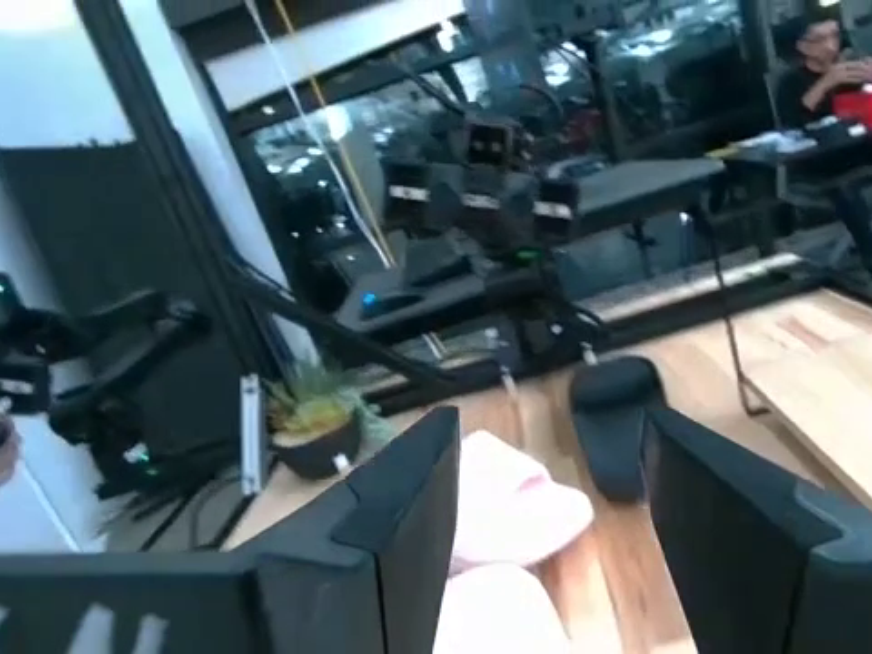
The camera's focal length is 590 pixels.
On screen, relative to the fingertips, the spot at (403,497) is lower.
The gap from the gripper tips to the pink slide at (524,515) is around 0.36 meters.
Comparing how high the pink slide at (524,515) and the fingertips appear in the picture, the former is lower.
